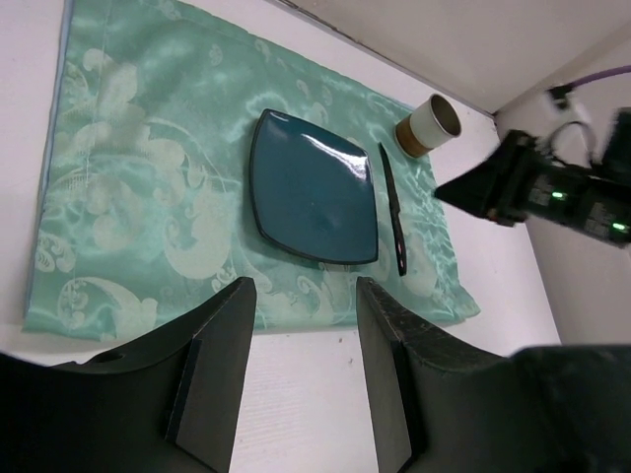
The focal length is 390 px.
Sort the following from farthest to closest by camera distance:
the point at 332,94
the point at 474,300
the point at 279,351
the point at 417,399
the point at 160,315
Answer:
the point at 474,300 > the point at 332,94 > the point at 279,351 > the point at 160,315 > the point at 417,399

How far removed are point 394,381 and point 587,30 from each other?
0.952 m

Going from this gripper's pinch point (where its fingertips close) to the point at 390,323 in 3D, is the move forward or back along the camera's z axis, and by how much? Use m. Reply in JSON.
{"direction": "back", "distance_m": 0.056}

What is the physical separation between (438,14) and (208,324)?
74.7cm

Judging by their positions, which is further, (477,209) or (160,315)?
(477,209)

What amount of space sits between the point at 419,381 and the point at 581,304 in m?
0.904

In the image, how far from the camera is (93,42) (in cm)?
36.7

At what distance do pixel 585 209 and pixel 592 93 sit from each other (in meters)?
0.629

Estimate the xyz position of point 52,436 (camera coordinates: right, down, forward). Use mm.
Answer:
(-30, 22, 43)

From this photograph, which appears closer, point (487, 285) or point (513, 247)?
point (487, 285)

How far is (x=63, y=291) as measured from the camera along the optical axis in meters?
0.279

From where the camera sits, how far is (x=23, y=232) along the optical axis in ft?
0.955

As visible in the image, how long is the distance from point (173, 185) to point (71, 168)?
3.31 inches

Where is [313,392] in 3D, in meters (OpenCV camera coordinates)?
(-0.005, 0.156, 0.399)

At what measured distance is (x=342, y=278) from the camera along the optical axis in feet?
1.523

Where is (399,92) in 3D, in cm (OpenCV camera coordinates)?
(14.8, -27.1, 69.5)

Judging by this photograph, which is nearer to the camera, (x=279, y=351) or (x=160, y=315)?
(x=160, y=315)

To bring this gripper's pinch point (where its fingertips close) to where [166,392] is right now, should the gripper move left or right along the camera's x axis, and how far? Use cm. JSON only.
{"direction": "left", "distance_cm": 2.0}

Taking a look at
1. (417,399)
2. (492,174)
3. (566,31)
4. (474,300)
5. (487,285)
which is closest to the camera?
(417,399)

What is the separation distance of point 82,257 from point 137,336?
76 millimetres

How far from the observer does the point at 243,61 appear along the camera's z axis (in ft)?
1.536

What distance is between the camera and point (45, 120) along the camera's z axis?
326 mm

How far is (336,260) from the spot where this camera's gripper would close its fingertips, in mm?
302

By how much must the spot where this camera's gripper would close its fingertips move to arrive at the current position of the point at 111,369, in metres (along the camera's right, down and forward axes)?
(-0.026, 0.004, -0.090)

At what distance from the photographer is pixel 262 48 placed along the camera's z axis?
0.494m

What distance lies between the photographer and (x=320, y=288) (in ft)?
1.433

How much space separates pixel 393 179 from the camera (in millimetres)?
583
